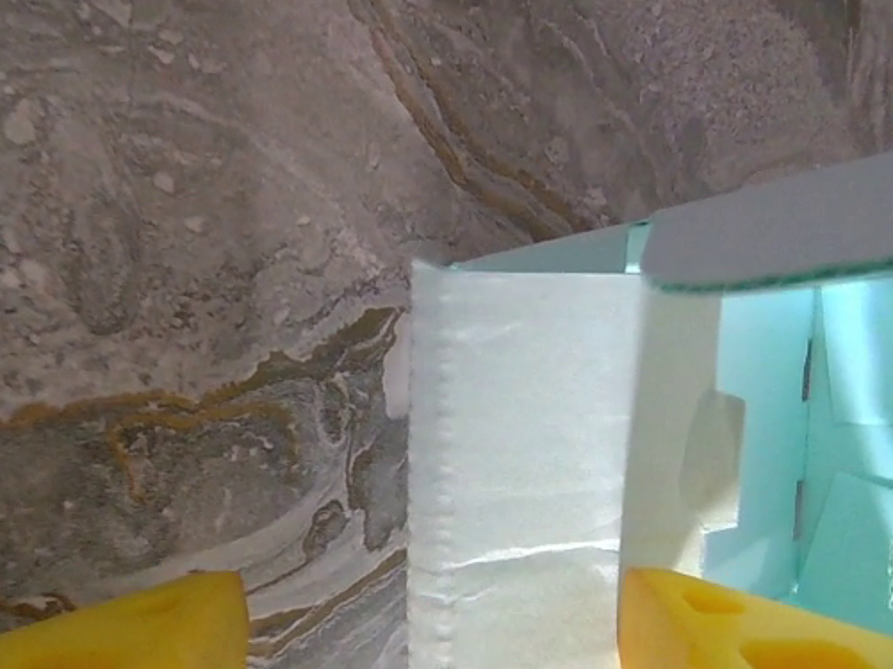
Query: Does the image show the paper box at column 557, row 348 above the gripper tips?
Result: yes
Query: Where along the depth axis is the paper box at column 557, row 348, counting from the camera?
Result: 8.6 cm
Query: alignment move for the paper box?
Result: right by 1.5 cm, up by 3.4 cm
